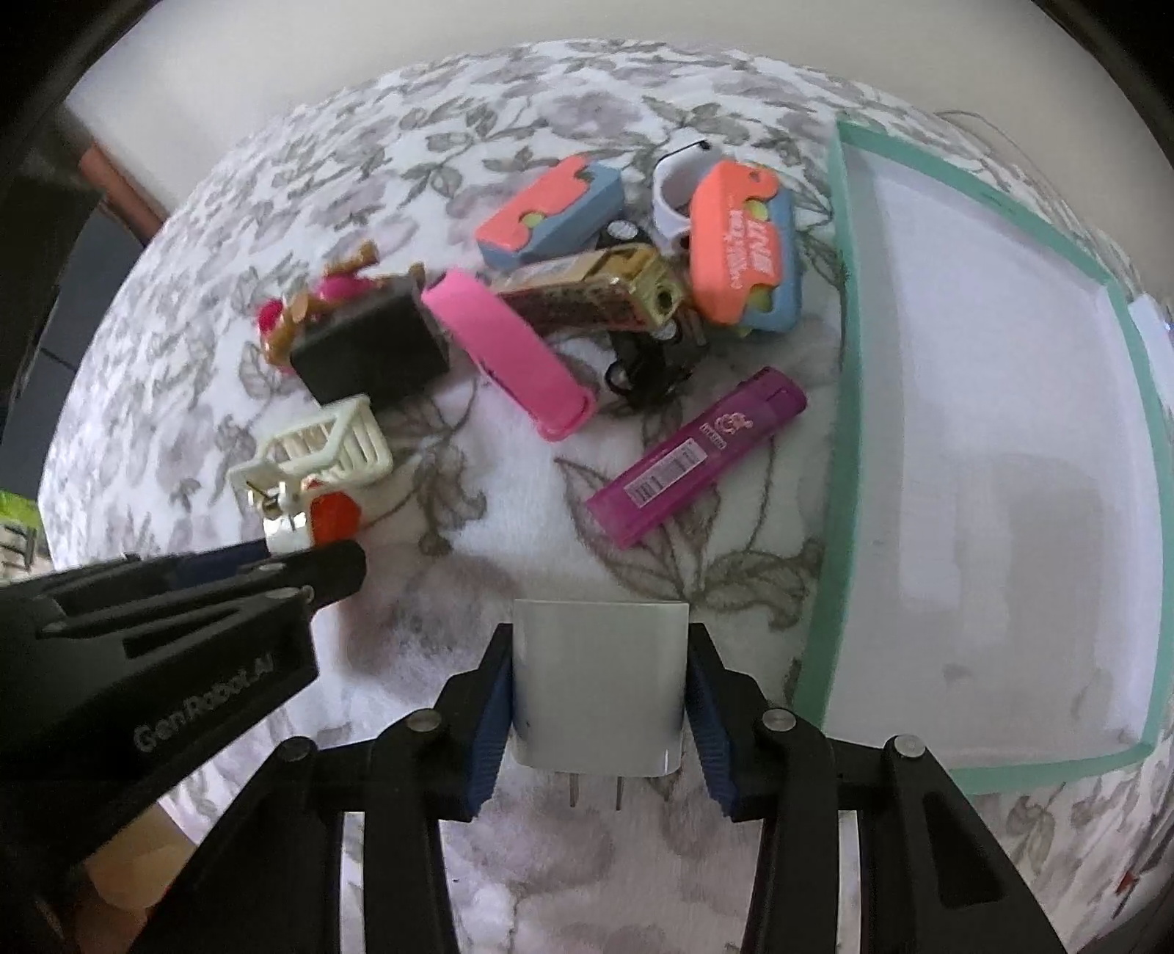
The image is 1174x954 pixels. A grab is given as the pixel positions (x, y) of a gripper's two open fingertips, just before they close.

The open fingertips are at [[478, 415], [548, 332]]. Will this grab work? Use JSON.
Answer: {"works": true}

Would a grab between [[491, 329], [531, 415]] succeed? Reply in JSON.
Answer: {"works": false, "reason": "too_narrow"}

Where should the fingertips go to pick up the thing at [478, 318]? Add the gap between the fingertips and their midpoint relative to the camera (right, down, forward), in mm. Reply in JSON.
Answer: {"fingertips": [[467, 412], [552, 329]], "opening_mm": 40, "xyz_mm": [-28, -49, 141]}

